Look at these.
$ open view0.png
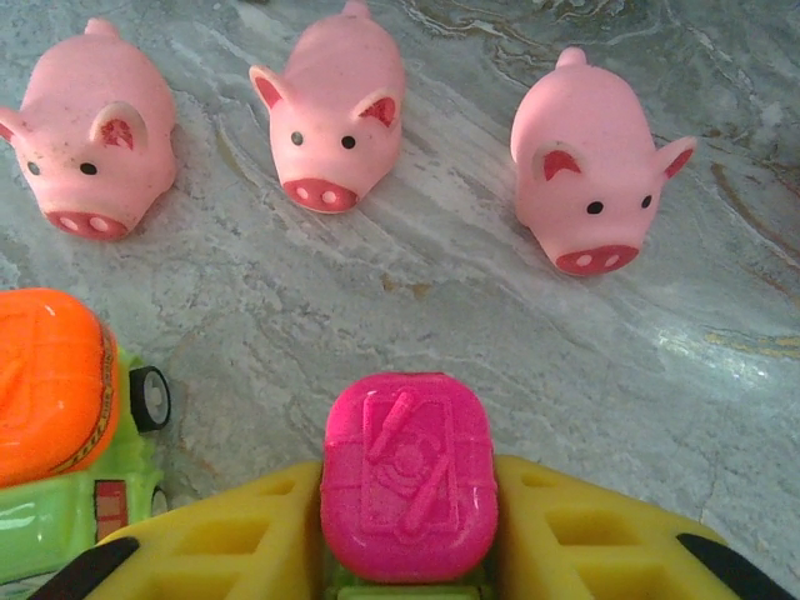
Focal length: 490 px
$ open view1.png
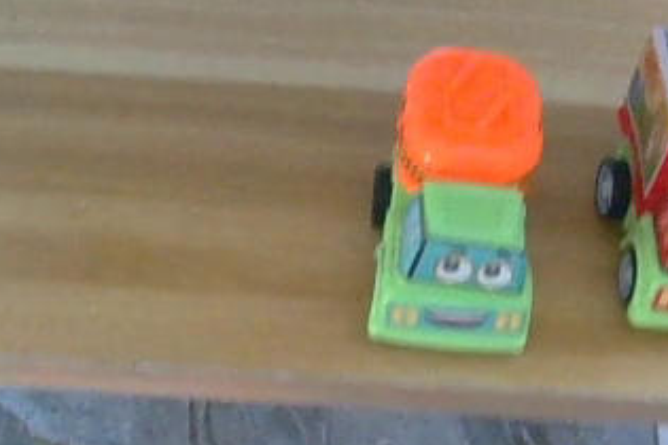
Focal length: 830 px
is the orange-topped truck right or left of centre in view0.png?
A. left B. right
A. left

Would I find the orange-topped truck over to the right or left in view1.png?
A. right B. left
A. right

